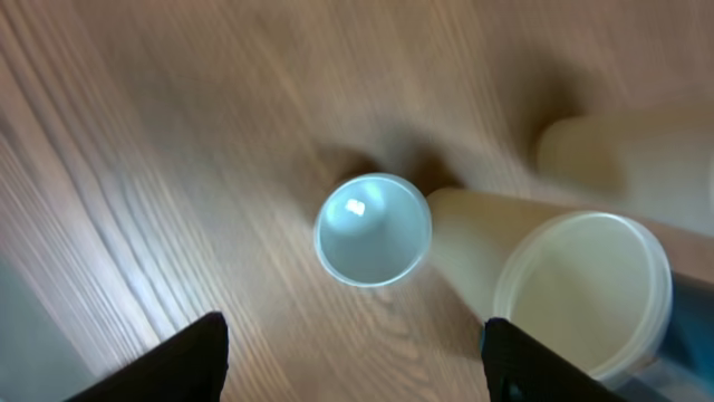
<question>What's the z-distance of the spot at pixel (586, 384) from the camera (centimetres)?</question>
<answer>6.1 centimetres</answer>
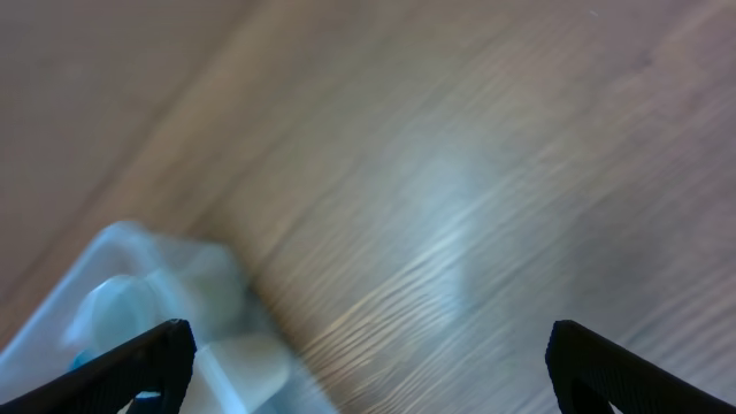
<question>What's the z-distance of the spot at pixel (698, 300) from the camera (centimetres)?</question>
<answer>29.8 centimetres</answer>
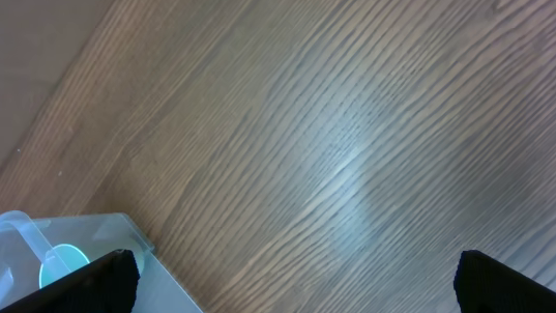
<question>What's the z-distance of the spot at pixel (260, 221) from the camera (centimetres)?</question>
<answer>38.5 centimetres</answer>
